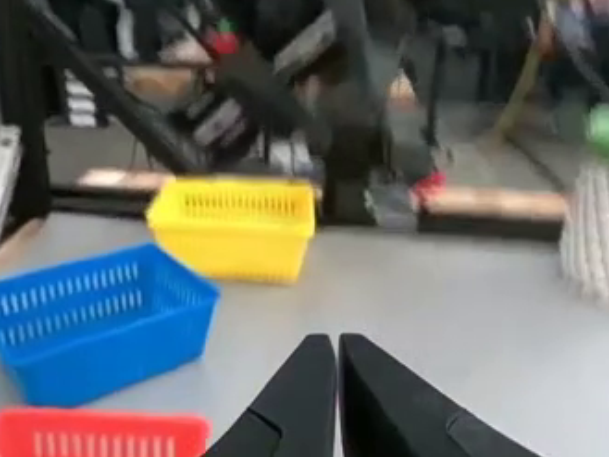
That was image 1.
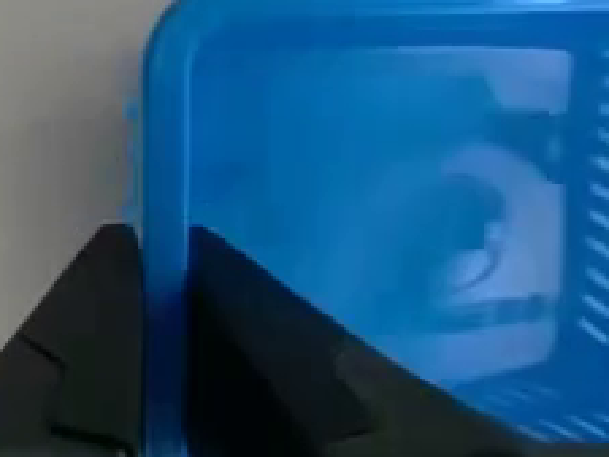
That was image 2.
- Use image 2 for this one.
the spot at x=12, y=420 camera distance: 2.4 inches
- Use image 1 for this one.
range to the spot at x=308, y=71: 12.4 inches
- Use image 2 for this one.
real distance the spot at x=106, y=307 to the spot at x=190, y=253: 0.7 inches
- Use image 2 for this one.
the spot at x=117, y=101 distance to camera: 6.2 inches
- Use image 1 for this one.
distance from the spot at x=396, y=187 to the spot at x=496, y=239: 5.1 inches
